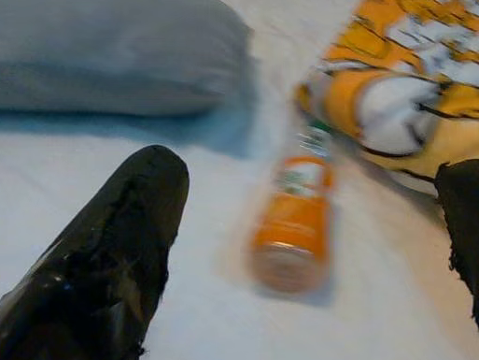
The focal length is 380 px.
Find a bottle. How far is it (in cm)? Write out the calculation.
Pixel: (294, 214)
Edges: (287, 293), (294, 156)
Span in pixels = sqrt((294 - 287)**2 + (293 - 156)**2) = 137 px
Real span ~ 10.6 cm
Distance from the camera = focal length * real span / span in pixels = 380 * 10.6 / 137 = 29.4 cm
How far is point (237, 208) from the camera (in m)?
0.343
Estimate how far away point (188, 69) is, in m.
0.352
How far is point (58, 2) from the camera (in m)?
0.366
